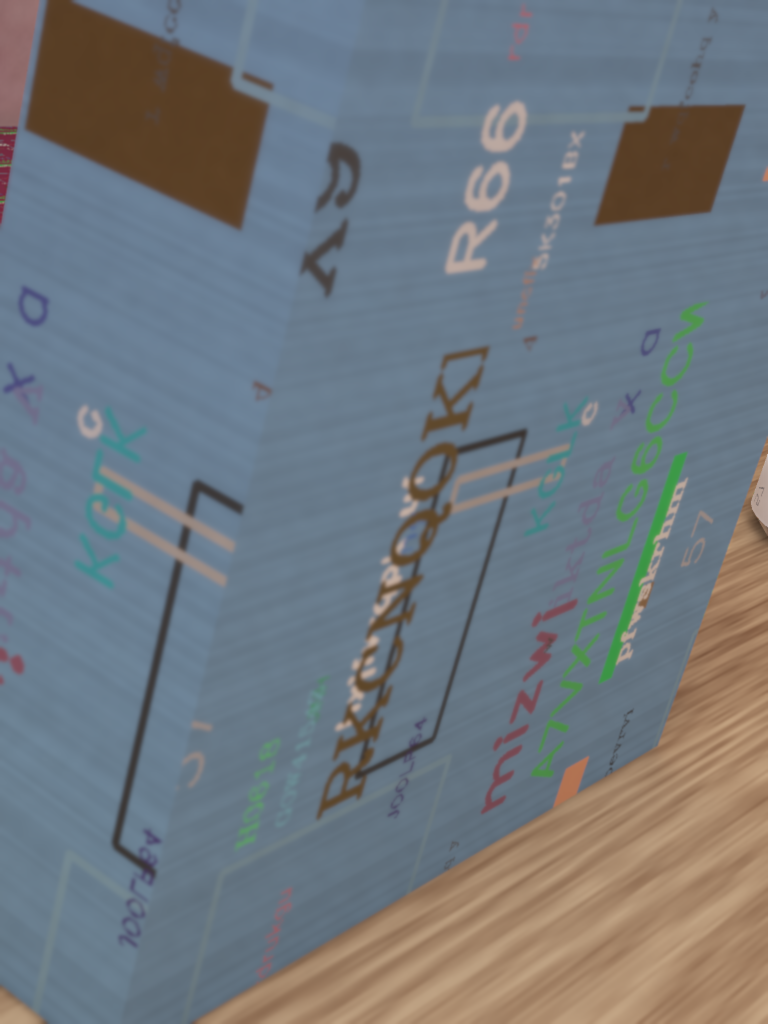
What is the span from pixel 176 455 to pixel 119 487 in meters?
0.013

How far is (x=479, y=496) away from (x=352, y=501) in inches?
1.55

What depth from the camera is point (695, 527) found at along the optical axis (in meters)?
0.407

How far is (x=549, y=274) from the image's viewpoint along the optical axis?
0.303 m

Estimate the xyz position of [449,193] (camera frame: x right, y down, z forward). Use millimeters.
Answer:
(10, -46, 269)

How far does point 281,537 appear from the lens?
27.3cm

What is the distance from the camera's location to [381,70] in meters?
0.243

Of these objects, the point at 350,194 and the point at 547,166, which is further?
the point at 547,166

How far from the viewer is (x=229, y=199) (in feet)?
0.828

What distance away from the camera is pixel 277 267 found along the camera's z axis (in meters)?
0.250

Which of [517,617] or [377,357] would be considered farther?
[517,617]

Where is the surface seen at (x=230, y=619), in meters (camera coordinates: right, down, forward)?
(-0.023, 0.016, 0.271)

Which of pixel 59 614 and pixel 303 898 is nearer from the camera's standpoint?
pixel 59 614

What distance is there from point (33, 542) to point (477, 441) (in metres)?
0.075

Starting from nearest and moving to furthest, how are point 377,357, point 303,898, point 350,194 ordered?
point 350,194 < point 377,357 < point 303,898

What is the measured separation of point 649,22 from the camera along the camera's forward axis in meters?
0.294

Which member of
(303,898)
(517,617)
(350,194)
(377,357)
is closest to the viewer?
(350,194)

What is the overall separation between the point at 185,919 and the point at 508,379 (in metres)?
0.103

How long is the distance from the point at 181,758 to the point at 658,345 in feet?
0.423

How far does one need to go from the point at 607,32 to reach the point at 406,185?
49 millimetres

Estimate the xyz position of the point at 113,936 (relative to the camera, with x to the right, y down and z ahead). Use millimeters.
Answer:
(-43, 68, 294)

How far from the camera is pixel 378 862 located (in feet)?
1.147

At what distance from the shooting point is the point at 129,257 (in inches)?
10.45
